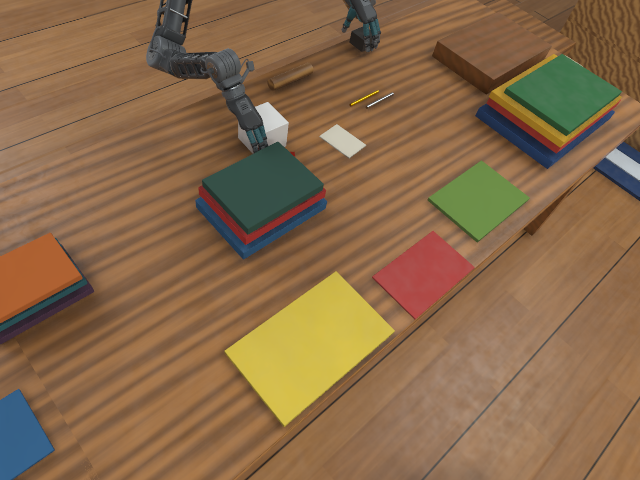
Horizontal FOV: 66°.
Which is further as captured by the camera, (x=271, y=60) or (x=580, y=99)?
(x=271, y=60)

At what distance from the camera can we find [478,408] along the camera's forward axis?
200.9 cm

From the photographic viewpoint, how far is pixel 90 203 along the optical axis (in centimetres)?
134.7

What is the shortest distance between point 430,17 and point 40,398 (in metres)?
2.021

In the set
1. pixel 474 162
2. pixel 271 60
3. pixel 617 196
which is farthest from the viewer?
pixel 271 60

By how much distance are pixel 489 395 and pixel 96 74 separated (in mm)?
2672

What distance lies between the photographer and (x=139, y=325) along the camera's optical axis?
1.167m

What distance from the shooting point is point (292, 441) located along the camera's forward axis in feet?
6.026

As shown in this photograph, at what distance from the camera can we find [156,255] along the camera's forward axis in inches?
50.48

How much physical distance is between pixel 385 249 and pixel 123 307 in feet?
2.304

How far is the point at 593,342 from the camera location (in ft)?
7.433

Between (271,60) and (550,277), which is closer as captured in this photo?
(550,277)

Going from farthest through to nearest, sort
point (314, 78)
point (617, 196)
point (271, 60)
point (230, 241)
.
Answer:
point (271, 60) → point (617, 196) → point (314, 78) → point (230, 241)

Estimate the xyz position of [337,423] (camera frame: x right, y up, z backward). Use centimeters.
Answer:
(6.7, -70.4, -189.7)

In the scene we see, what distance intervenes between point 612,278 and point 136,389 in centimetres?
235.9

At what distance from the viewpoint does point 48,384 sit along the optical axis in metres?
1.063

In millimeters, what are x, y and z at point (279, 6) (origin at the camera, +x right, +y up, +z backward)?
(-288, 1662, -3519)

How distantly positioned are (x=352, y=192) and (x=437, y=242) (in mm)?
294

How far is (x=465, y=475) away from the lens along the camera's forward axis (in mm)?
1852

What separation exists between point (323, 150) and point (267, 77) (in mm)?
393

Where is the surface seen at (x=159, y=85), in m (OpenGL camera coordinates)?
(-0.930, 0.895, -2.865)

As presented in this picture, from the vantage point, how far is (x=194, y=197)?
1.408 m

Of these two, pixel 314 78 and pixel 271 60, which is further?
pixel 271 60
